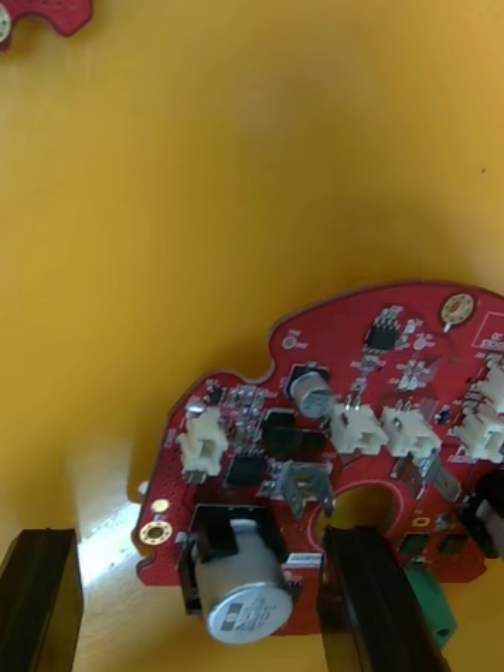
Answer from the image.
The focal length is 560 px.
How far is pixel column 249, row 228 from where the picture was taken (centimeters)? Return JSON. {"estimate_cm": 10.0}
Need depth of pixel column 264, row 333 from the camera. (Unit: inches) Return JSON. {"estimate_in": 4.3}
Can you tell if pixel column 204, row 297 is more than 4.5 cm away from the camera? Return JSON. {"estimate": true}
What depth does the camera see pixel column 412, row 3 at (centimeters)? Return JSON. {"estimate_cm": 9.5}
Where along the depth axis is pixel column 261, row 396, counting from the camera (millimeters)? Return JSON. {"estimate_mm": 99}
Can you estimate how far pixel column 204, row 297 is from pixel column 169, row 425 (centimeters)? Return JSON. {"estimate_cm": 2.4}
